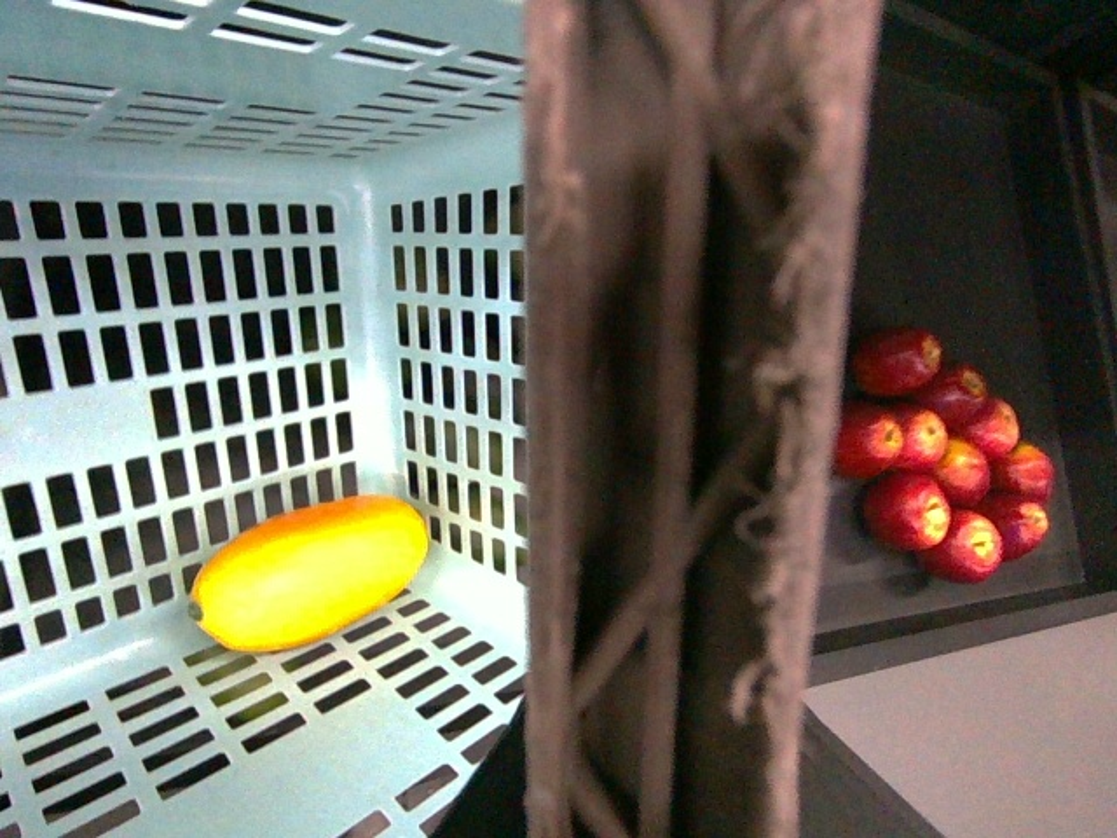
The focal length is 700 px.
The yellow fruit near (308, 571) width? 55 millimetres
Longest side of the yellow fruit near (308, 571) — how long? 101 millimetres
